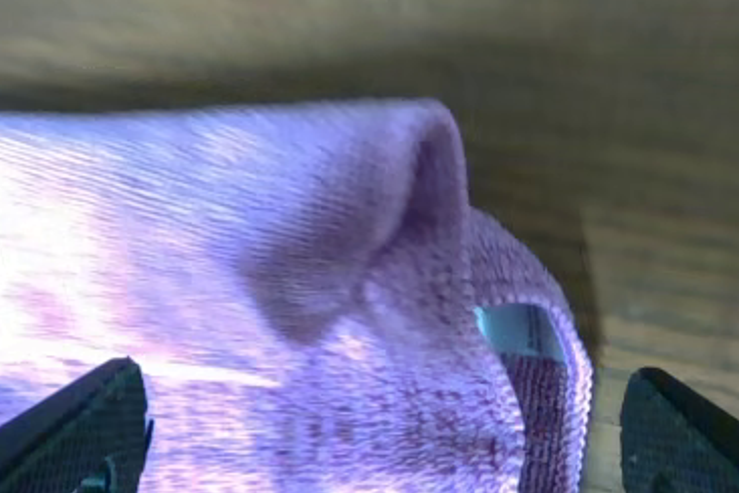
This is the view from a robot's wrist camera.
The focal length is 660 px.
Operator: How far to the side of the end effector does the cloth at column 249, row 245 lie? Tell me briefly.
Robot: 1.1 inches to the left, more or less.
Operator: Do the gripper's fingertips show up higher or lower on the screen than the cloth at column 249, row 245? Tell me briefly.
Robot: The gripper's fingertips are lower in the picture.
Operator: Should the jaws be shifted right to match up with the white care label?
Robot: Yep.
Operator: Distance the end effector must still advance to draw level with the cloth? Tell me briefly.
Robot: 2.0 inches ahead.
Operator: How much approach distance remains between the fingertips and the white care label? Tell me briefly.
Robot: 1.5 inches ahead.
